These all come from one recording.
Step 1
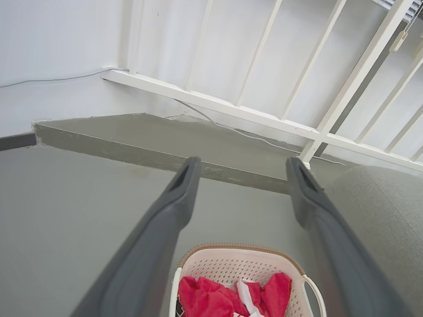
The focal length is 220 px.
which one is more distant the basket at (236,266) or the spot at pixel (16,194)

The spot at pixel (16,194) is further away.

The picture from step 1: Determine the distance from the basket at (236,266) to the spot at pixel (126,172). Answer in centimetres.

47 centimeters or so.

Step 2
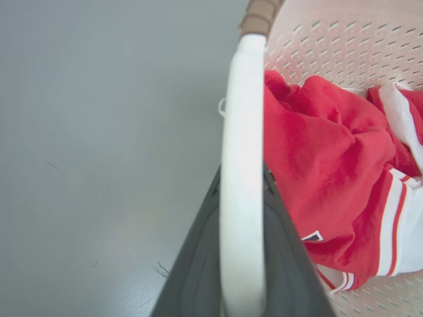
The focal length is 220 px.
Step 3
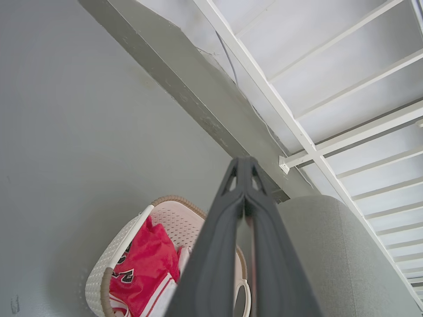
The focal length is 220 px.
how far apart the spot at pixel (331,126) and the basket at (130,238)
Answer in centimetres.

About 106 centimeters apart.

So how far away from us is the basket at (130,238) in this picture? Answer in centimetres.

It's about 34 centimeters away.

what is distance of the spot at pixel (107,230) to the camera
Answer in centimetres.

Estimated at 47 centimeters.

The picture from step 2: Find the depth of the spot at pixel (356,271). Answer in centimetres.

The spot at pixel (356,271) sits about 14 centimeters away.

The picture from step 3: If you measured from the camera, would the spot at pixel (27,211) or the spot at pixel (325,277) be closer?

The spot at pixel (27,211), I think.

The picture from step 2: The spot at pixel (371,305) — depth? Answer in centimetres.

The depth is 16 centimeters.

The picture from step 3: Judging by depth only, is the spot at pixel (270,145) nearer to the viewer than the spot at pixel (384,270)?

No.

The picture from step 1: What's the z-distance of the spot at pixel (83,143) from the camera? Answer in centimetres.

Depth: 75 centimeters.

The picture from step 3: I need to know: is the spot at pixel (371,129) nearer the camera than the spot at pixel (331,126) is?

Yes.

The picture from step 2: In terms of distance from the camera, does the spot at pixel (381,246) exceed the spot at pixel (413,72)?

No.

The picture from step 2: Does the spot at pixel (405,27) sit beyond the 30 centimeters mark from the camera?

No.

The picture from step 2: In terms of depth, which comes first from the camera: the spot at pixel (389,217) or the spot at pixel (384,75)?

The spot at pixel (389,217) is closest.

